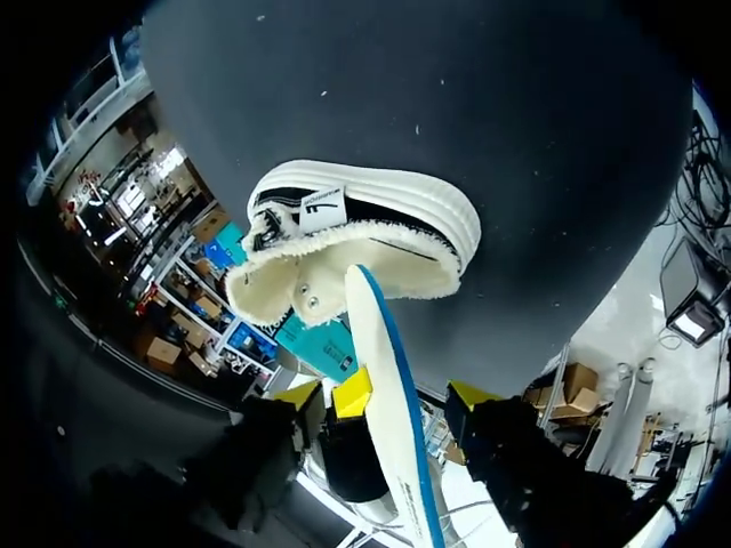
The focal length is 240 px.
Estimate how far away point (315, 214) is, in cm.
15.1
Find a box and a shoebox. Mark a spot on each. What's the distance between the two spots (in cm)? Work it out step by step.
Box: at (577, 381), depth ≈ 120.2 cm
Shoebox: at (323, 347), depth ≈ 59.6 cm
Difference across the image ≈ 162.5 cm
Depth difference = 120.2 − 59.6 = 60.6 cm
Distance = √(difference across the image² + depth difference²) = √(162.5² + 60.6²) = 173.4 cm
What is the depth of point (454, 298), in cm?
24.4
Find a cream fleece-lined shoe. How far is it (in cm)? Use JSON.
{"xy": [323, 217], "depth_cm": 14.9}
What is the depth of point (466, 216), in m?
0.136
